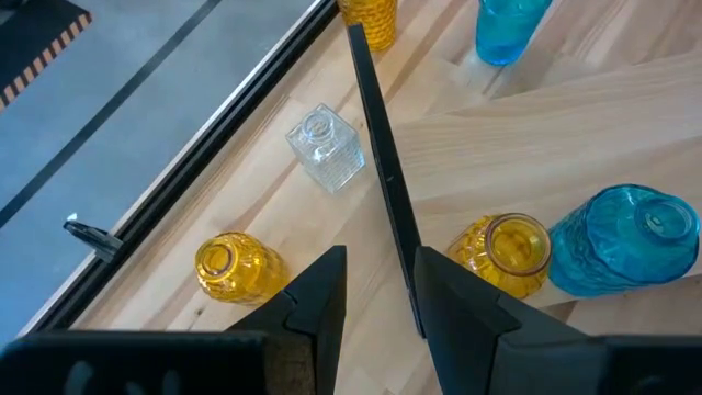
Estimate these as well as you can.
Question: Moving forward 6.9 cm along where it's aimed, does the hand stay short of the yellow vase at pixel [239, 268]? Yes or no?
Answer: Yes

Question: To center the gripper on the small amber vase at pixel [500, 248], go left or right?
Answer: Right

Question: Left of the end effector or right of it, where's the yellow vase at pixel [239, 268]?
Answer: Left

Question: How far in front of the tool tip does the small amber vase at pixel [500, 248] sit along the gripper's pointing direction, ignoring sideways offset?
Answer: 8.3 cm

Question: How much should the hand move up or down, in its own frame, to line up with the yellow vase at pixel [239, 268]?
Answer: Down by 9.3 cm

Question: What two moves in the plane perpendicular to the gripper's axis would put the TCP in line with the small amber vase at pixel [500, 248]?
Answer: Right by 7.3 cm and down by 3.8 cm

